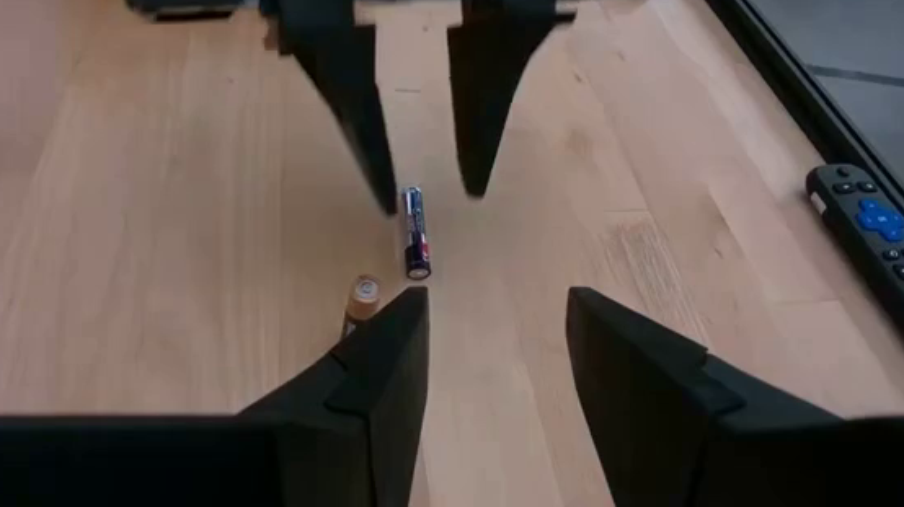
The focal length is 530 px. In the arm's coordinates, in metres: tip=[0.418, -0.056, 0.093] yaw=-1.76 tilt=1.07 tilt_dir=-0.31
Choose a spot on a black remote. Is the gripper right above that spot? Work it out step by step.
Black remote: at (891, 246)
Going straight down, the gripper lands at: (420, 448)
Gap right in the picture ≈ 0.247 m
Gap up in the picture ≈ 0.113 m
Picture right, in the arm's axes = (cos(yaw), sin(yaw)) = (cos(-1.76), sin(-1.76)) = (-0.188, -0.982)
Picture up, in the arm's axes = (-sin(yaw), cos(yaw)) = (0.982, -0.188)
Move = gap right × picture right + gap up × picture up = 0.247 × (-0.188, -0.982) + 0.113 × (0.982, -0.188) = (0.065, -0.264) m
Target = tip + move = (0.418, -0.056) + (0.065, -0.264) = (0.483, -0.320) m
Length of the move = √(0.065² + (-0.264)²) = 0.272 m
Lined up (within 0.02 m)? 0.272 ≥ 0.02, so no
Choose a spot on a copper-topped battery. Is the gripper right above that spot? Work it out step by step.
Copper-topped battery: at (361, 300)
Going straight down, the gripper lands at: (420, 448)
Gap right in the picture ≈ -0.028 m
Gap up in the picture ≈ 0.028 m
Picture right, in the arm's axes = (cos(yaw), sin(yaw)) = (cos(-1.76), sin(-1.76)) = (-0.188, -0.982)
Picture up, in the arm's axes = (-sin(yaw), cos(yaw)) = (0.982, -0.188)
Move = gap right × picture right + gap up × picture up = -0.028 × (-0.188, -0.982) + 0.028 × (0.982, -0.188) = (0.033, 0.022) m
Target = tip + move = (0.418, -0.056) + (0.033, 0.022) = (0.451, -0.034) m
Length of the move = √(0.033² + 0.022²) = 0.040 m
Lined up (within 0.02 m)? 0.040 ≥ 0.02, so no
